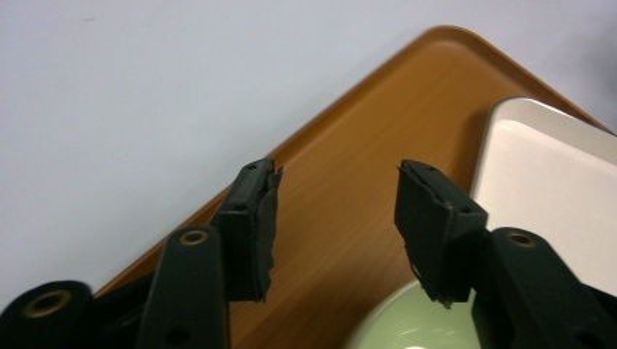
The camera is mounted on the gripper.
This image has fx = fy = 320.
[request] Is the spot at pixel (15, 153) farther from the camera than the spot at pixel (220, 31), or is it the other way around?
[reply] the spot at pixel (220, 31)
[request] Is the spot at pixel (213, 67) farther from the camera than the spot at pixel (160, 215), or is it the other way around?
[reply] the spot at pixel (213, 67)
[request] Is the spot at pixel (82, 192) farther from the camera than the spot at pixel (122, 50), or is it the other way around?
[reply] the spot at pixel (122, 50)
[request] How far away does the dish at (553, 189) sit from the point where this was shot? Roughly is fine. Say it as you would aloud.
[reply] two hundred eleven millimetres
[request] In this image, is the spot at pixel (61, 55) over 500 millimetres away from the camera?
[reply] no
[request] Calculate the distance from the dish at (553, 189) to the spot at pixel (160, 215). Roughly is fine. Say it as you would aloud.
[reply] two hundred fifty-two millimetres
